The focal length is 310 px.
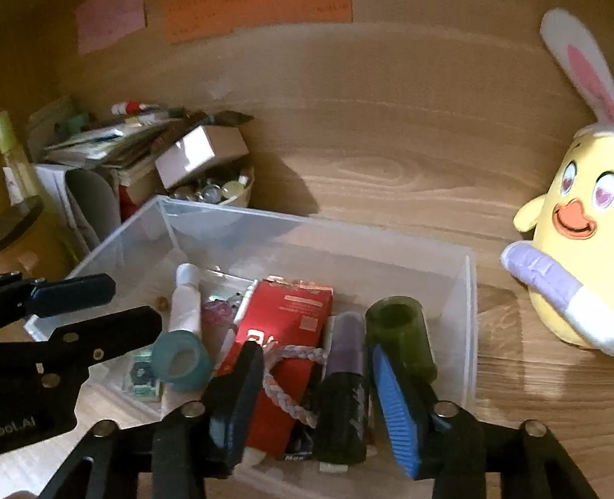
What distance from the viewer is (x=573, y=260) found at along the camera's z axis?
0.501 ft

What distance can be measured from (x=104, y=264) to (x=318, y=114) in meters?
0.238

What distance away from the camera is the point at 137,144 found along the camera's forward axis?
26.7 centimetres

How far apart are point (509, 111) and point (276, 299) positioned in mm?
265

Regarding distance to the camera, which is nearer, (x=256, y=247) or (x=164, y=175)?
(x=256, y=247)

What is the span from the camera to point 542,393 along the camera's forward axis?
163 millimetres

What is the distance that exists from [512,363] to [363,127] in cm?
24.8

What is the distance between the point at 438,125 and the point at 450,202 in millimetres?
84

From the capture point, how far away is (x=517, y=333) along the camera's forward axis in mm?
207

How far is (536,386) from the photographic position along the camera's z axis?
0.168 meters

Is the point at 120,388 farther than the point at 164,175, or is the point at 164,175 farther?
the point at 164,175

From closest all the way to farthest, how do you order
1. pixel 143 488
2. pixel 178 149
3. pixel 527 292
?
pixel 143 488, pixel 527 292, pixel 178 149

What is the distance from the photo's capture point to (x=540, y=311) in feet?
0.629

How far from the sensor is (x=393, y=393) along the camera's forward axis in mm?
87

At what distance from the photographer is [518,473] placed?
0.047 m

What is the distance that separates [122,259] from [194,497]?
8.82 inches

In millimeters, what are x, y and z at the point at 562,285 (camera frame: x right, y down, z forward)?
(161, 19, 147)

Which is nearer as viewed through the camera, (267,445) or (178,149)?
(267,445)

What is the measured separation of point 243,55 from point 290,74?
0.188 ft

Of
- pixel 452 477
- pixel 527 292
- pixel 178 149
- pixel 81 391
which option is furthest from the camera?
pixel 178 149

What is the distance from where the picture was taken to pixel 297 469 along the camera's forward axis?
5.85 inches

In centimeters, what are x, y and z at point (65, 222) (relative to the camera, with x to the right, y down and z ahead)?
(-25.0, -3.3, 25.1)

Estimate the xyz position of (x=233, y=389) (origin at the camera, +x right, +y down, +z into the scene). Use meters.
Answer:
(-0.022, 0.041, 0.083)
